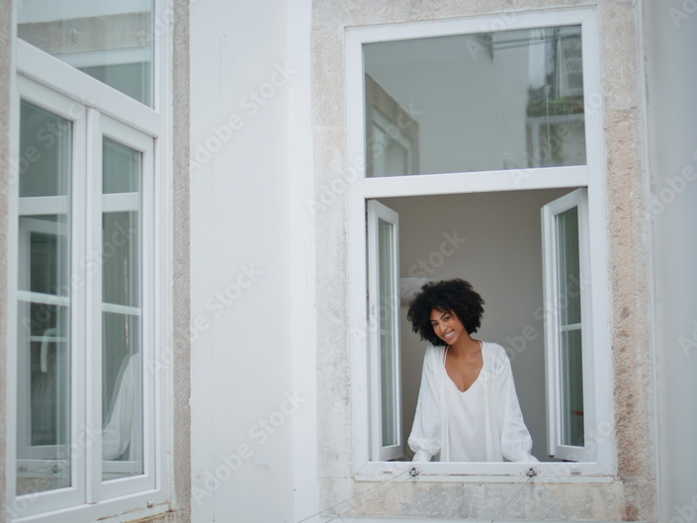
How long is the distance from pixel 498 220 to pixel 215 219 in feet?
10.2

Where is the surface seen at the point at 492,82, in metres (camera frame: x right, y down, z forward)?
(0.62, -0.78, 4.29)

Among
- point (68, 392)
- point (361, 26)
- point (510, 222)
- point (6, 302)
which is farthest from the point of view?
point (510, 222)

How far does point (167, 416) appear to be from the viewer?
345 cm

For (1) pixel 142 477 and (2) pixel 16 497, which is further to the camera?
(1) pixel 142 477

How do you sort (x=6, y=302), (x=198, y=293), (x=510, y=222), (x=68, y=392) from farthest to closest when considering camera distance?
(x=510, y=222) → (x=198, y=293) → (x=68, y=392) → (x=6, y=302)

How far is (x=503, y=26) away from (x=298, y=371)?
1.73 metres

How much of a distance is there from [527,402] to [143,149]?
362 cm

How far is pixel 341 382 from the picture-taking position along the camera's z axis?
4.18 meters

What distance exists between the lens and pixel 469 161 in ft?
13.9

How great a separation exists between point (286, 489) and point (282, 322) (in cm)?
70

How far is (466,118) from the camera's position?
4.28 m

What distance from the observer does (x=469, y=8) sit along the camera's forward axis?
13.9 feet

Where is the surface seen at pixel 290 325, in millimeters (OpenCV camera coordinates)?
(-252, 278, 4222)

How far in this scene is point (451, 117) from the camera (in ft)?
14.1

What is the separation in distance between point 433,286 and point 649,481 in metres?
1.61

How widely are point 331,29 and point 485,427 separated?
191 cm

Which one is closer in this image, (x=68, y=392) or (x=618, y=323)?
(x=68, y=392)

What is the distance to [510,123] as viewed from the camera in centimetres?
424

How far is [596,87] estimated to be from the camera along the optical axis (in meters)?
4.12

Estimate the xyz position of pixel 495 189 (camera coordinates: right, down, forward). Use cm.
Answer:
(63, -31, 421)

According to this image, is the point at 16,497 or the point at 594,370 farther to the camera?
the point at 594,370

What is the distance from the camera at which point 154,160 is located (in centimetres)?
350
